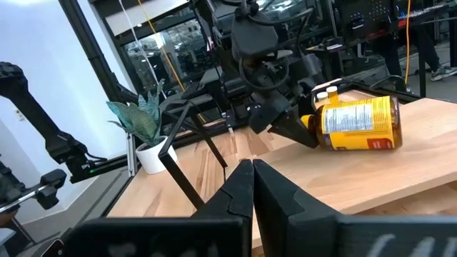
pos of the small orange bottle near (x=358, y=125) relative to cam, x right, y down, z forward, in meters
(0.172, -0.004, 0.320)
